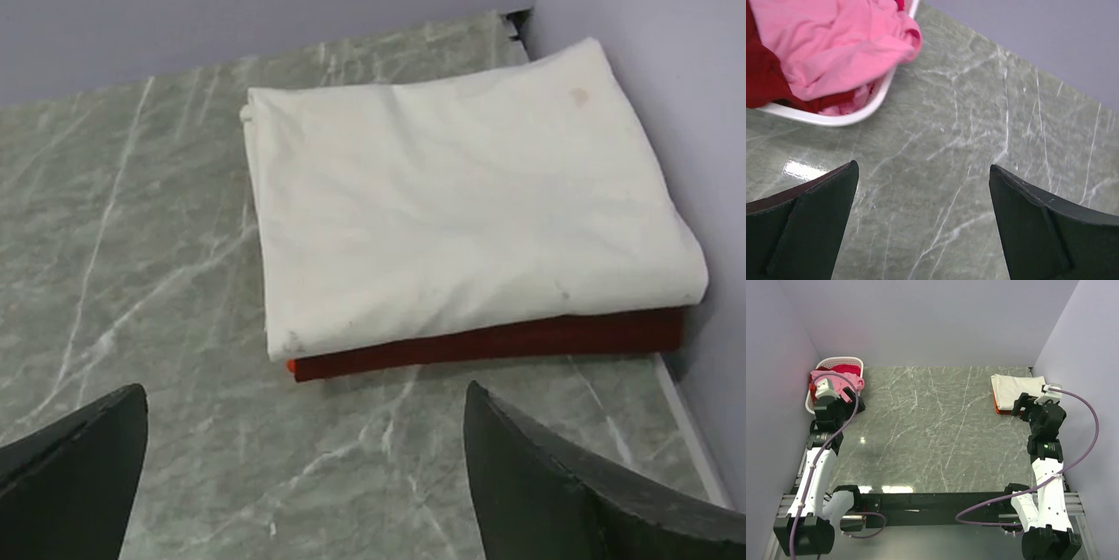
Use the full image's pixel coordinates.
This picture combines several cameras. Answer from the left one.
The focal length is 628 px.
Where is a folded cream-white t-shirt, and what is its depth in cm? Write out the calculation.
Pixel: (463, 193)
Edge pixels: (258, 223), (660, 169)
Apparent size = sqrt((660 - 258)^2 + (223 - 169)^2) = 406 px
Physical size: about 25.8 cm
Depth = focal length * physical size / apparent size = 628 * 25.8 / 406 = 39.9 cm
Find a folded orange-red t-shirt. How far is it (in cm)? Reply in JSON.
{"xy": [503, 343], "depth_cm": 39.1}
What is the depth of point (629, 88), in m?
0.439
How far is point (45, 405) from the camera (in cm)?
44.0
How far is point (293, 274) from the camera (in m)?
0.381
